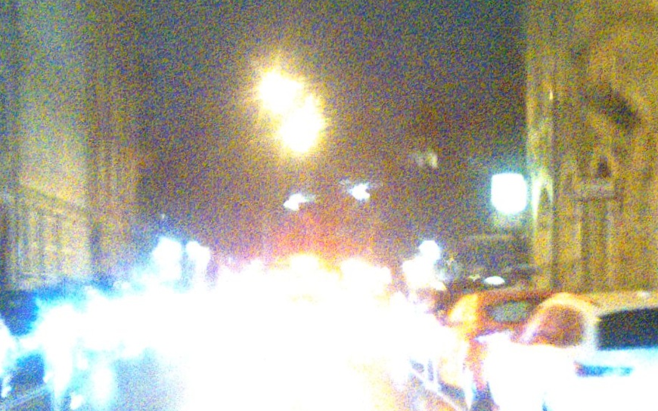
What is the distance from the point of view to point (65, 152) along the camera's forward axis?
4643 centimetres

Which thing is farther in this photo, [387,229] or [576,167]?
[387,229]

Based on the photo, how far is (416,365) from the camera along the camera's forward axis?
23242 millimetres

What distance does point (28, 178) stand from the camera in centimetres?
3981

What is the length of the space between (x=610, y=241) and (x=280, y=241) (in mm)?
52545

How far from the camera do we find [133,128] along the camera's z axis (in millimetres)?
62691

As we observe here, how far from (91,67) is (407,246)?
22496 millimetres

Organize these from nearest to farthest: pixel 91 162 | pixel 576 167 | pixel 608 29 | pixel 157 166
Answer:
pixel 608 29, pixel 576 167, pixel 91 162, pixel 157 166

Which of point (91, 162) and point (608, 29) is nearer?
point (608, 29)

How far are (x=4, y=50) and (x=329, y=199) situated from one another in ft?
135

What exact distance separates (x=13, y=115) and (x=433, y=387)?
23201 millimetres

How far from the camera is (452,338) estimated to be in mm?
17245

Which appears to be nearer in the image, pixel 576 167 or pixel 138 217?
pixel 576 167

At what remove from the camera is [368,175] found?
7671cm

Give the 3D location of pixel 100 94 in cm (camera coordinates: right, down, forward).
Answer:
(-1012, -469, 5473)

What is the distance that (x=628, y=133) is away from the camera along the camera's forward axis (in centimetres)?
2217

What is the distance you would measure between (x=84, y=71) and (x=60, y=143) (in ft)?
19.6

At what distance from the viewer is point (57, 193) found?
144 feet

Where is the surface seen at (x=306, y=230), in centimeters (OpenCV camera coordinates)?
(-140, 154, 7702)

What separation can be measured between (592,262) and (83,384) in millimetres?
13130

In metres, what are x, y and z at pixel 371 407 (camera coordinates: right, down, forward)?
(0.56, 2.53, 15.91)

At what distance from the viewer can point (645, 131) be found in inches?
840

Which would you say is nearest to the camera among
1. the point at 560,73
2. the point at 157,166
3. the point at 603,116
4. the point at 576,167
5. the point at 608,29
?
the point at 608,29
